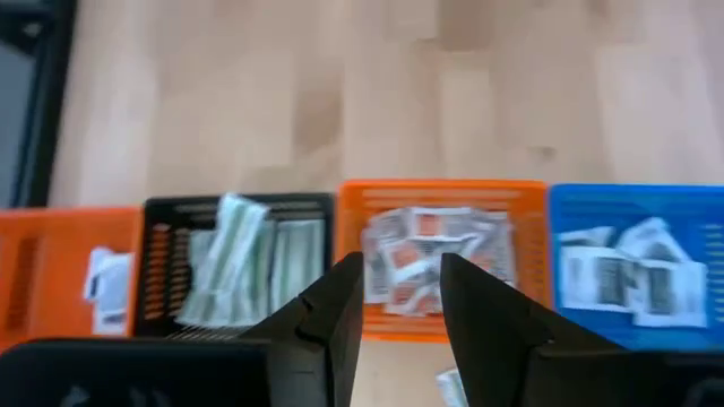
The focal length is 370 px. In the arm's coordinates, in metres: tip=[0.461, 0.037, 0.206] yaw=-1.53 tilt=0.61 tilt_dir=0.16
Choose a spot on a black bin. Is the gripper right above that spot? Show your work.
Black bin: pixel (158, 271)
Where the gripper would land: (399, 292)
Gap right in the image ≈ -0.188 m
Gap up in the image ≈ 0.016 m
Image right, in the arm's axes = (cos(yaw), sin(yaw)) = (cos(-1.53), sin(-1.53)) = (0.041, -0.999)
Image up, in the arm's axes = (-sin(yaw), cos(yaw)) = (0.999, 0.041)
Move = gap right × image right + gap up × image up = -0.188 × (0.041, -0.999) + 0.016 × (0.999, 0.041) = (0.008, 0.188) m
New position = tip + move = (0.461, 0.037) + (0.008, 0.188) = (0.469, 0.225) m
Distance to move = √(0.008² + 0.188²) = 0.188 m
Lined up (within 0.02 m)? 0.188 ≥ 0.02, so no
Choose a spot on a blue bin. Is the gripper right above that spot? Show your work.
Blue bin: pixel (634, 266)
Where the gripper would land: (399, 292)
Gap right in the image ≈ 0.181 m
Gap up in the image ≈ 0.019 m
Image right, in the arm's axes = (cos(yaw), sin(yaw)) = (cos(-1.53), sin(-1.53)) = (0.041, -0.999)
Image up, in the arm's axes = (-sin(yaw), cos(yaw)) = (0.999, 0.041)
Move = gap right × image right + gap up × image up = 0.181 × (0.041, -0.999) + 0.019 × (0.999, 0.041) = (0.026, -0.180) m
New position = tip + move = (0.461, 0.037) + (0.026, -0.180) = (0.487, -0.143) m
Distance to move = √(0.026² + (-0.180)²) = 0.182 m
Lined up (within 0.02 m)? 0.182 ≥ 0.02, so no
